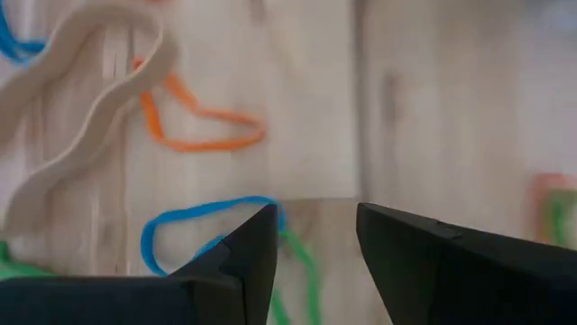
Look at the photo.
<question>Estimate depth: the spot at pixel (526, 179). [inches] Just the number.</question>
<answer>6.0</answer>
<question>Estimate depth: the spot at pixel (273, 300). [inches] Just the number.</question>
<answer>5.8</answer>
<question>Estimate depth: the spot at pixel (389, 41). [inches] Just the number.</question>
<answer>6.2</answer>
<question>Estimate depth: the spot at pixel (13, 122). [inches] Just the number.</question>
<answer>6.0</answer>
